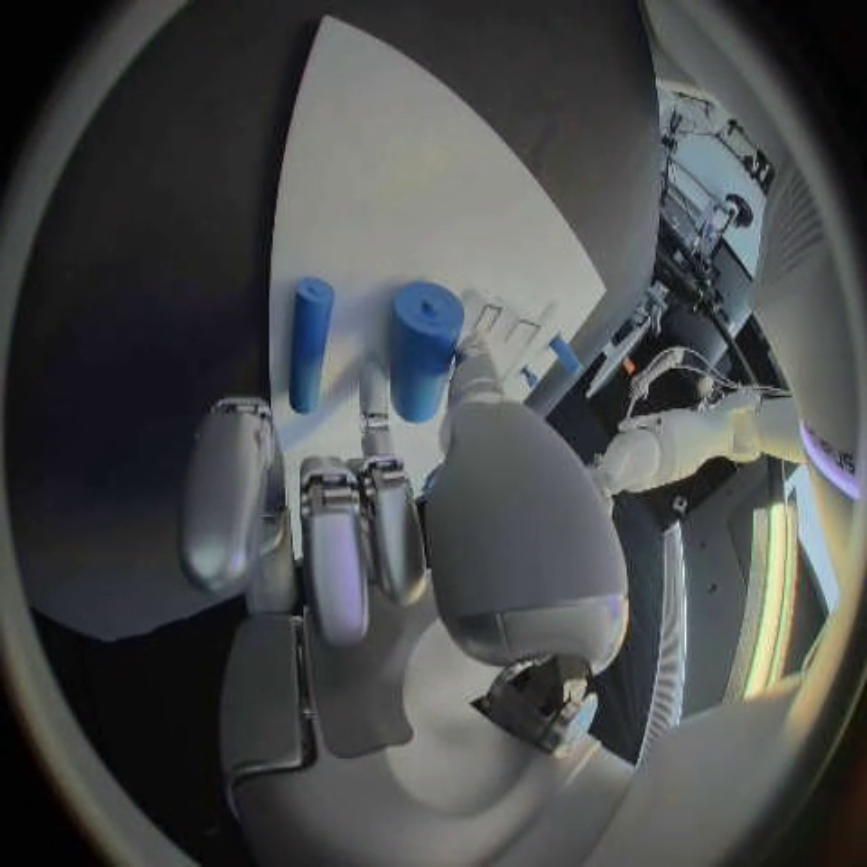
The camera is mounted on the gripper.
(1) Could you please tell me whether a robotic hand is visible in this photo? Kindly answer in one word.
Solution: Yes
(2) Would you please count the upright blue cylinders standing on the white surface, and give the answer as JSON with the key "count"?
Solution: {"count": 2}
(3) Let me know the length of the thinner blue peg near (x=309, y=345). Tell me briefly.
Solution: Roughly 47 mm.
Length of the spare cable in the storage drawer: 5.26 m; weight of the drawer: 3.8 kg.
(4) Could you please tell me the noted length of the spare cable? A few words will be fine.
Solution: 5.26 m
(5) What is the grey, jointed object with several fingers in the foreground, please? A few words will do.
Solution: A robotic hand
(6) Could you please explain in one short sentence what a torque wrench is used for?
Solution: A torque wrench is used to tighten bolts or nuts to a specific torque.
